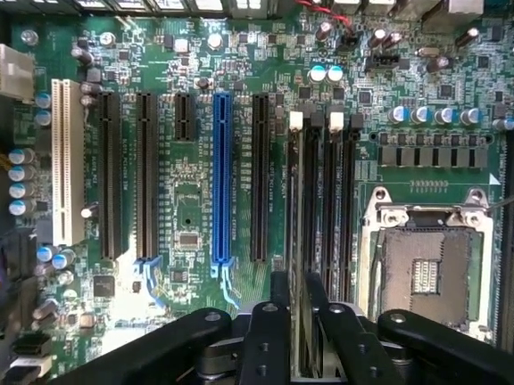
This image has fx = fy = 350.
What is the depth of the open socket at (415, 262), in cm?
20.4
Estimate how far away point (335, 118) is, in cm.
17.6
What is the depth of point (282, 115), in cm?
19.4
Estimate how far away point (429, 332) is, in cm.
9.2
